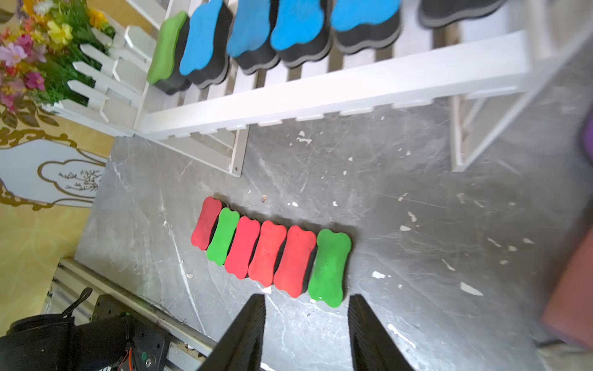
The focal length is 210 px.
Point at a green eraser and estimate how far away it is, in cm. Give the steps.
Pixel: (329, 266)
Edge pixels: (313, 265), (344, 271)
Apparent span = √((344 - 313)² + (271 - 265)²) = 32 px
Actual span ≈ 3.4 cm
Depth = focal length × actual span / apparent span = 210 × 3.4 / 32 = 22.3 cm
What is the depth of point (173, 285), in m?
0.331
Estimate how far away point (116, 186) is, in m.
0.461
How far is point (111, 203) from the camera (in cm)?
45.4
